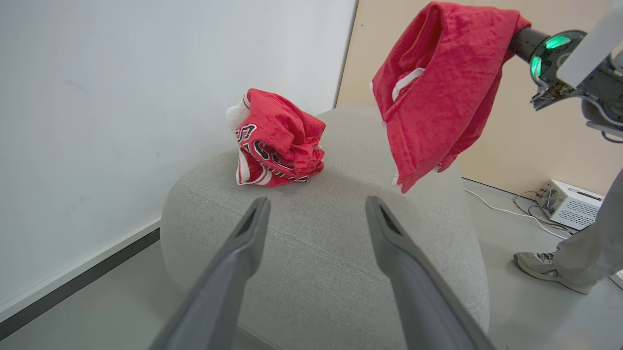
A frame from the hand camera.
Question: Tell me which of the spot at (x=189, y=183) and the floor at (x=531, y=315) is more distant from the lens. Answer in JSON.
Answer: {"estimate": "floor at (x=531, y=315)"}

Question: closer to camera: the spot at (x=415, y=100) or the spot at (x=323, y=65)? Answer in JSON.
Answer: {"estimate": "spot at (x=415, y=100)"}

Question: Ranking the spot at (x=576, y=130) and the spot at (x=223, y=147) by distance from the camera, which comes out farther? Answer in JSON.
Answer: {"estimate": "spot at (x=576, y=130)"}

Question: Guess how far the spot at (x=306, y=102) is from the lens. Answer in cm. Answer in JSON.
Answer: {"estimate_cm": 122.8}

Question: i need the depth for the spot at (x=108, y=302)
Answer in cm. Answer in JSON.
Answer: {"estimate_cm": 50.3}

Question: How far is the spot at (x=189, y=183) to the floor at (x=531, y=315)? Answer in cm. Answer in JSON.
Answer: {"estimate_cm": 96.5}

